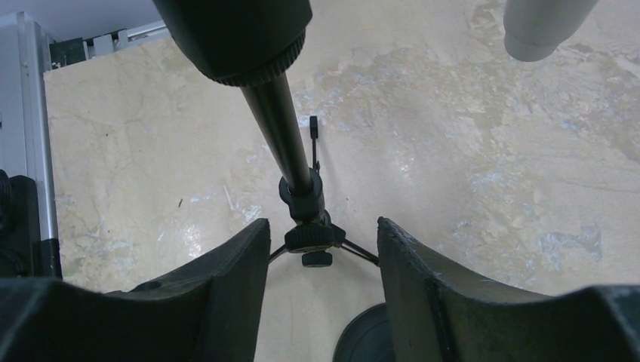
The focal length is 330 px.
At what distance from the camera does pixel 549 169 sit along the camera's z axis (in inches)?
12.04

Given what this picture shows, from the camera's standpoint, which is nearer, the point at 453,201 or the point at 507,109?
the point at 453,201

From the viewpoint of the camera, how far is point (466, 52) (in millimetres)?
346

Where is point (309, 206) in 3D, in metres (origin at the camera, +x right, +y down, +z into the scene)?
(-0.007, 0.009, 0.139)

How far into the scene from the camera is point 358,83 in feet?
1.110

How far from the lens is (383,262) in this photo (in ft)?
0.451

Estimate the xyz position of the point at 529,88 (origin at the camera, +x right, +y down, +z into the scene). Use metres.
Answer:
(0.208, -0.099, 0.332)

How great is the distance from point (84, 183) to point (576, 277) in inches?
18.01

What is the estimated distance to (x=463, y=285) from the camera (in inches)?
2.92

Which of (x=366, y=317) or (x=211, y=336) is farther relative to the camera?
(x=366, y=317)

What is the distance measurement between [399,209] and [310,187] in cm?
18.1

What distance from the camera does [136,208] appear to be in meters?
0.306

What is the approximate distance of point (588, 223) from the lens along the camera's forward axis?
290 mm

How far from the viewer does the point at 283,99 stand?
0.075 m

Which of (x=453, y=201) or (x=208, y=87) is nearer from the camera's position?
(x=453, y=201)

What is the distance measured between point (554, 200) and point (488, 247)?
0.256 feet

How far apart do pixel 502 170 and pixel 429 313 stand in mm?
273
